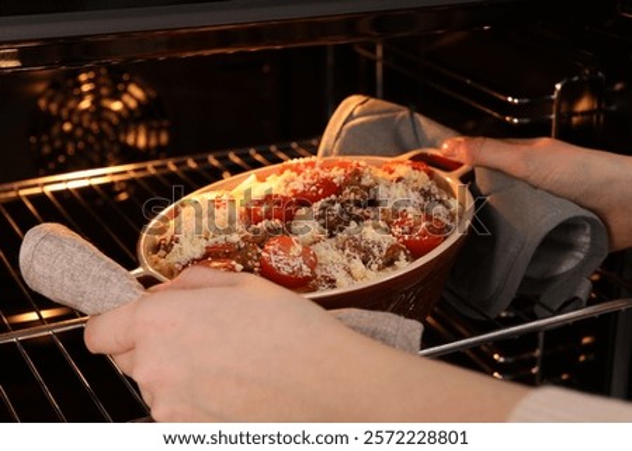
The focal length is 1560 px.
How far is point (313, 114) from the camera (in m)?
1.386
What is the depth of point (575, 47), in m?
1.161
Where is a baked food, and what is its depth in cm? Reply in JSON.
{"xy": [312, 222], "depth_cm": 105.4}
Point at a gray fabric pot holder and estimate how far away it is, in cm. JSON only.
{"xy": [499, 228], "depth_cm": 111.2}
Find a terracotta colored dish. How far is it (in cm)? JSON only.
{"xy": [370, 294], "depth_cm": 98.2}
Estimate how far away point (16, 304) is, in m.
1.187
